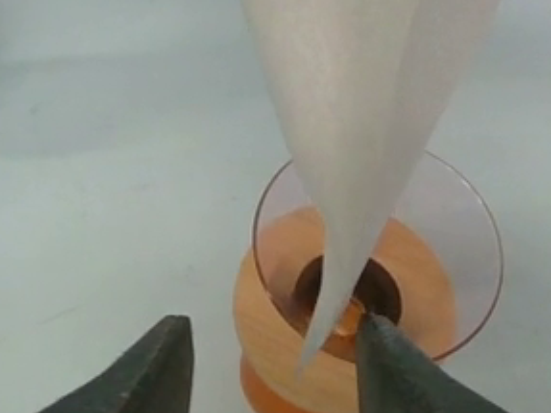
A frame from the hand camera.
the spot at (166,60) observed depth (centimetres): 63.7
sensor-to-spot at (450,152) distance (centimetres): 62.4
the spot at (93,66) distance to camera (centimetres): 62.7
the spot at (114,233) camera distance (centimetres): 55.5
the spot at (54,27) camera distance (centimetres): 64.2
